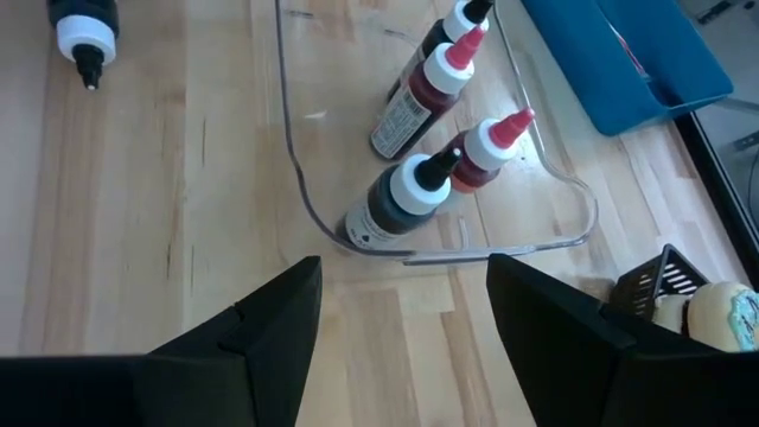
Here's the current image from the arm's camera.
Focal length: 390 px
left or right of the jaws: the dark bottle near [83, 18]
Answer: left
left or right of the jaws: the small black basket near [665, 276]
Answer: right
To aim the TCP right at the dark bottle near [83, 18], is that up or down in the image?
Answer: up
Project the fingertip-to-dark bottle near [83, 18] vector onto the approach axis: how long is it, in inches? Digits only.
Answer: 6.1
If I'm looking through this camera, how far away is the small black basket near [665, 276], in inches? Digits only.
Answer: 12.3
From the gripper's perspective, how far above or below its aim is the small black basket near [665, 276], in inches? Digits only. Positive means down.
Answer: 4.2
